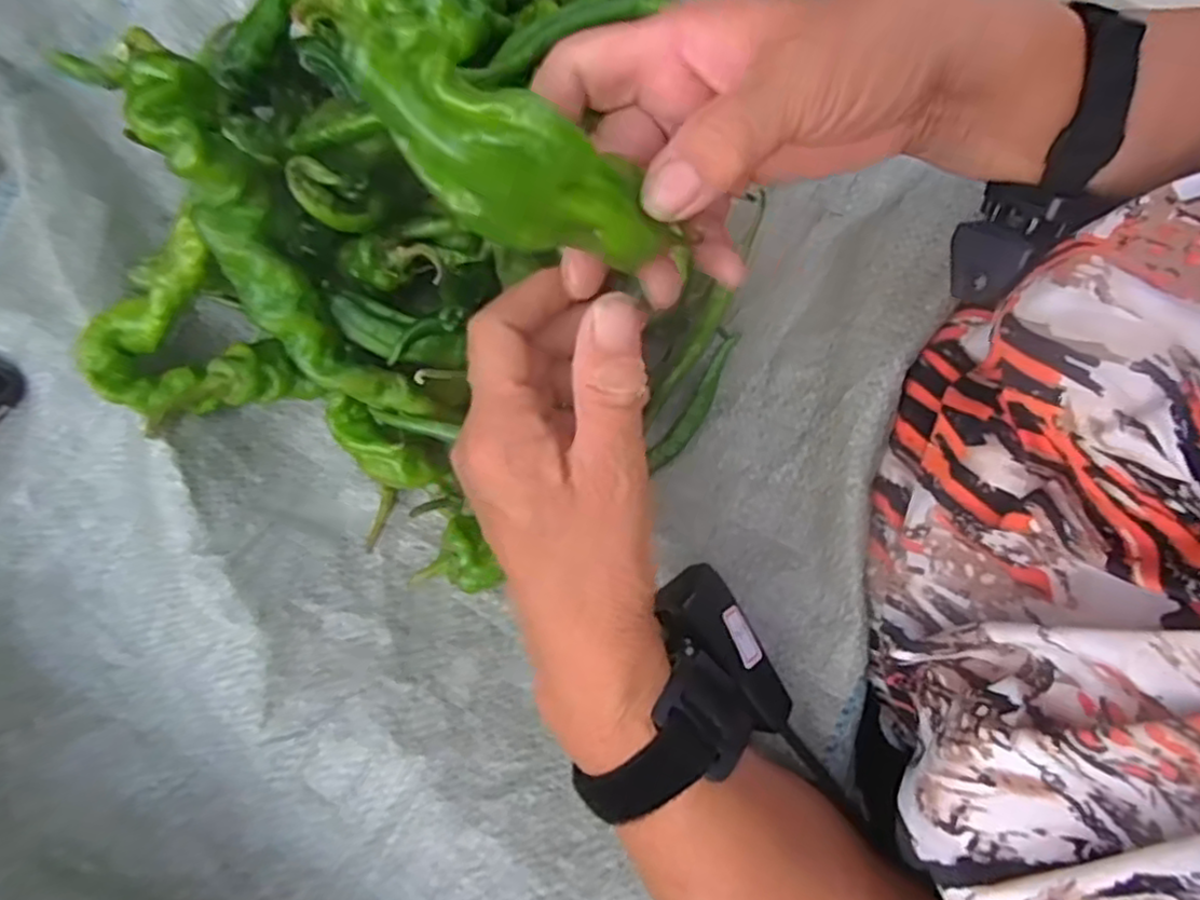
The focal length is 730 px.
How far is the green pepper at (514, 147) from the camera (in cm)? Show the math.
Edges: (350, 37), (640, 269)
Real span ≈ 9.9 cm
Span in pixels = sqrt((640 - 350)^2 + (269 - 37)^2) = 371 px
Distance from the camera = focal length * real span / span in pixels = 730 * 9.9 / 371 = 19.5 cm
